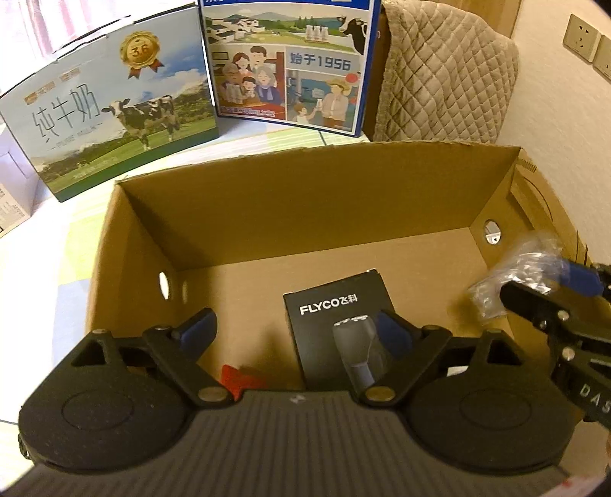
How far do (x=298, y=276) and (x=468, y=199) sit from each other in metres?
0.189

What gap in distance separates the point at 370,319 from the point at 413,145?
12.9cm

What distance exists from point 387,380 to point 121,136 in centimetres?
38.8

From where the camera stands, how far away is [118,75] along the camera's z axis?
0.235m

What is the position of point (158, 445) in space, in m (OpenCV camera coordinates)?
(-0.027, 0.039, 0.040)

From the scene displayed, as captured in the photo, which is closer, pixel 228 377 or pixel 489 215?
pixel 228 377

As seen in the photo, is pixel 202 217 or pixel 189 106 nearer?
pixel 202 217

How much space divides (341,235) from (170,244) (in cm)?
15.2

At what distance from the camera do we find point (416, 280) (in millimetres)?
268

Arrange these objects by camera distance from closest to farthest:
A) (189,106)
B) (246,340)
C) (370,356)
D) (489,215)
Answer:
(370,356), (246,340), (489,215), (189,106)

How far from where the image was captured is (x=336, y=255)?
0.280 m

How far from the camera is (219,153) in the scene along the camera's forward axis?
1.198 ft

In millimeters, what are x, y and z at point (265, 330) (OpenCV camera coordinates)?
(-28, 75, 241)

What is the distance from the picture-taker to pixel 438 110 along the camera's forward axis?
0.479 m

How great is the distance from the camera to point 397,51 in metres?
0.359

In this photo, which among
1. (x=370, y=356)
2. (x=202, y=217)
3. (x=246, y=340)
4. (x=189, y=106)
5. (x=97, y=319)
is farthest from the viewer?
(x=189, y=106)

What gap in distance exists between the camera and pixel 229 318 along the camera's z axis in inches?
9.66

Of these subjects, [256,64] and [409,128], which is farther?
[409,128]

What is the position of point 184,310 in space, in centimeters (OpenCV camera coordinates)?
(-10.6, 6.1, 24.6)

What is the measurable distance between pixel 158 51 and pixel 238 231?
0.233 m

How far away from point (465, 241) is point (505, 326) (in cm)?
11.0

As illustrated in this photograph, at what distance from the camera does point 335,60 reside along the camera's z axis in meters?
0.293

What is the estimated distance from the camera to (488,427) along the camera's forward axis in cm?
4.1
